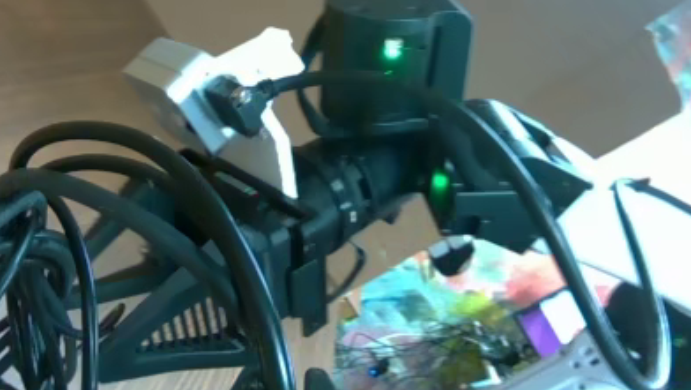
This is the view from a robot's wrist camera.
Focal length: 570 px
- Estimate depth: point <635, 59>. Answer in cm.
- 92.4 cm
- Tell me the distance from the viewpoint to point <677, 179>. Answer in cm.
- 239.3 cm
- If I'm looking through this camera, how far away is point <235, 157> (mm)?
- 256 mm
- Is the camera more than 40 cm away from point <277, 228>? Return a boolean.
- false
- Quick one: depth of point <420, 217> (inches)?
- 40.9 in
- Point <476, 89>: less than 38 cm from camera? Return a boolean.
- false
